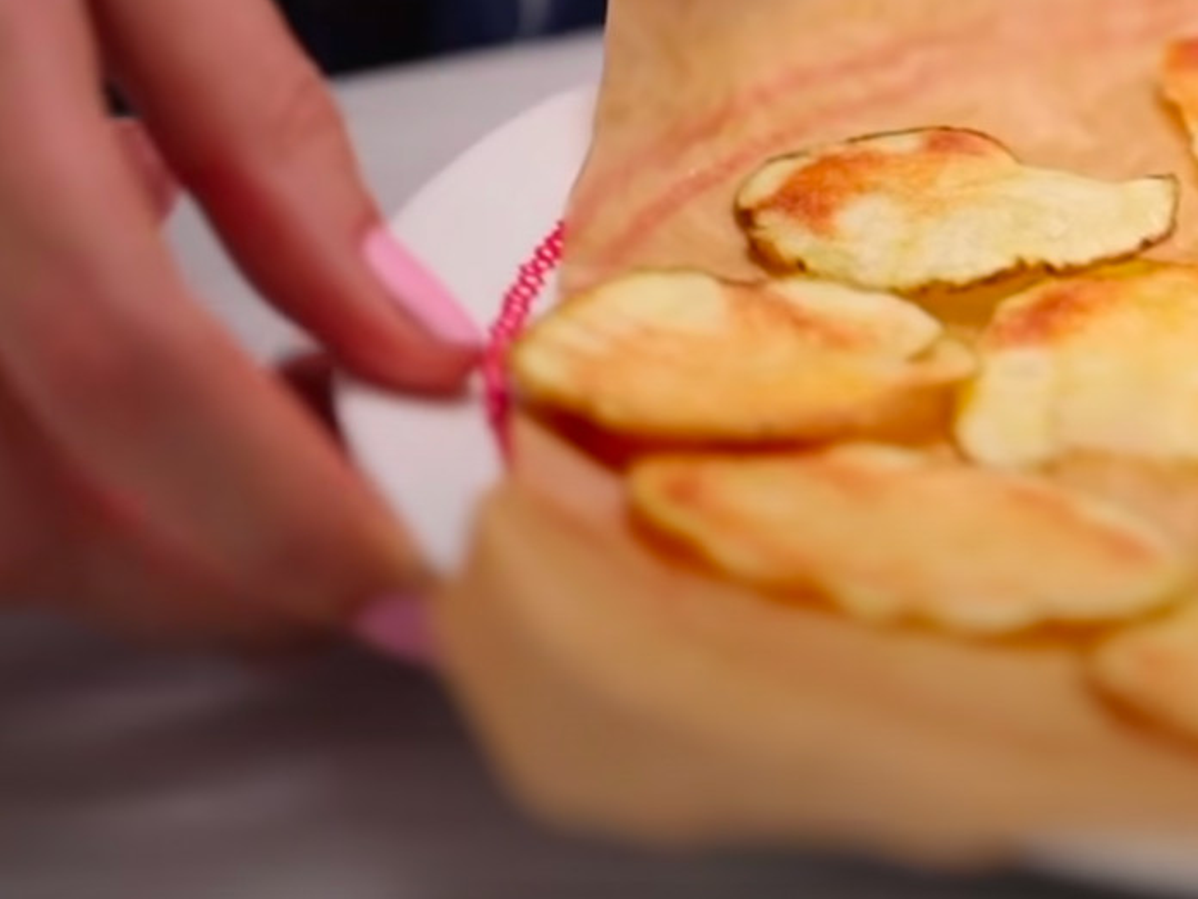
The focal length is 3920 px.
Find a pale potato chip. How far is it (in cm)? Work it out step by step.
Position in the image: (913, 539)
Endpoints: (632, 495), (1191, 576)
Size in the image = √((1191 − 632)² + (576 − 495)²) = 565 px
Actual size ≈ 5.5 cm
Distance = focal length × actual size / size in the image = 3920 × 5.5 / 565 = 38.2 cm
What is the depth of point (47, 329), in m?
0.377
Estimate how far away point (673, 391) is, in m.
0.405
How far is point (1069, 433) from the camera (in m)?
0.413
